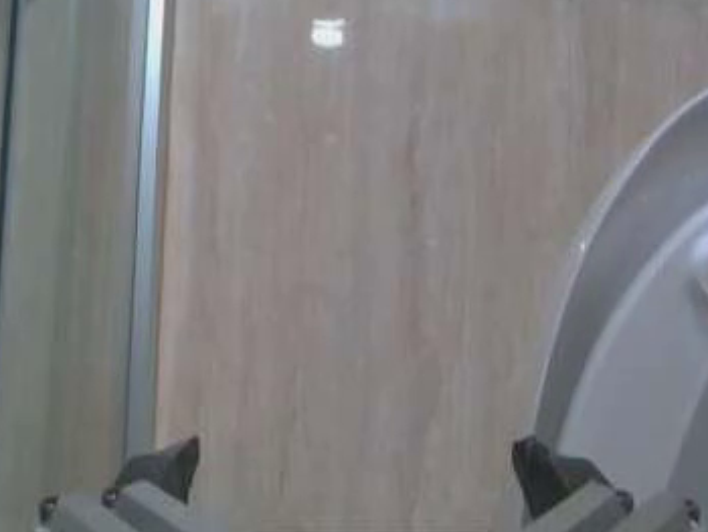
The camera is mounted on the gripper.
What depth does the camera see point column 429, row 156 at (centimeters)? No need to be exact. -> It's about 95 cm away.
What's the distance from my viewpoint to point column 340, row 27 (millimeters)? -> I'd say 952 mm.
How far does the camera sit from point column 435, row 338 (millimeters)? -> 935 mm from the camera.
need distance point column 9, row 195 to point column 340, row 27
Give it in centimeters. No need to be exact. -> I get 52 cm.
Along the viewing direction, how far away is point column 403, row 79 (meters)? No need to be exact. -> 0.95 m or so.
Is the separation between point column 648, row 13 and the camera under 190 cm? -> Yes.
